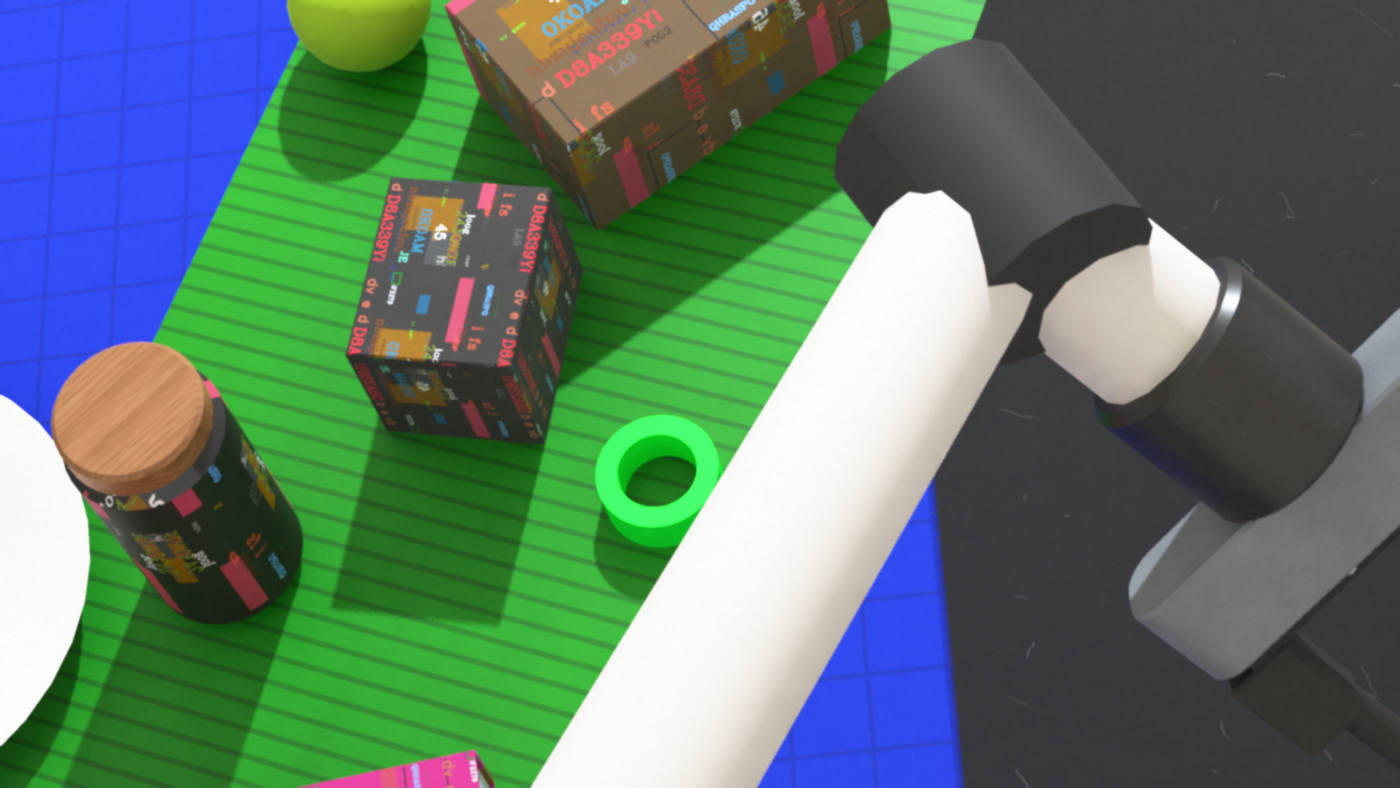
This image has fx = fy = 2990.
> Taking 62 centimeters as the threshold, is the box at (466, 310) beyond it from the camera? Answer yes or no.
Yes
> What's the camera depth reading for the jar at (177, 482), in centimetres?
109.1 centimeters
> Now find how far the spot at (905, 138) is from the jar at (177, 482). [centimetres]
34.4 centimeters
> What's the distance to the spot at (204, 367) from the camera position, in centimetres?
124.8 centimeters
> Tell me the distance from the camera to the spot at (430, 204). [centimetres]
118.8 centimeters
